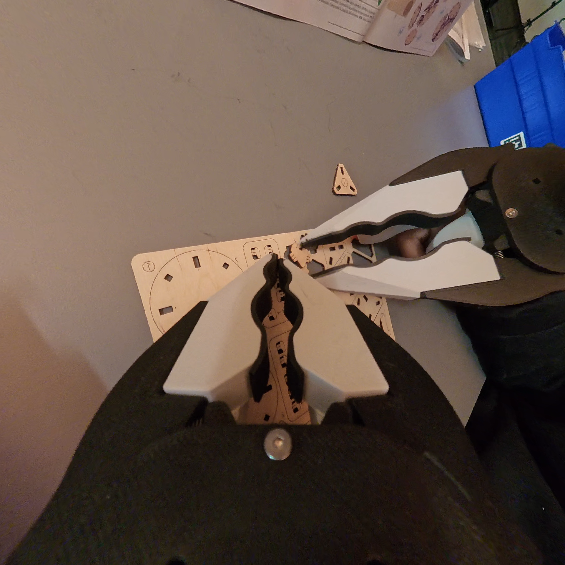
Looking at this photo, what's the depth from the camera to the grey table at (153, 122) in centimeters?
12.4 centimeters
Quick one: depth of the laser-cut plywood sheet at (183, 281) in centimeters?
12.3 centimeters
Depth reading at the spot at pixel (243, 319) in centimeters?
8.8 centimeters
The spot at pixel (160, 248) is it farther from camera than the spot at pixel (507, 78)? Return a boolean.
False
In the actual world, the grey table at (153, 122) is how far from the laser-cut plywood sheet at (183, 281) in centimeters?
8.4 centimeters
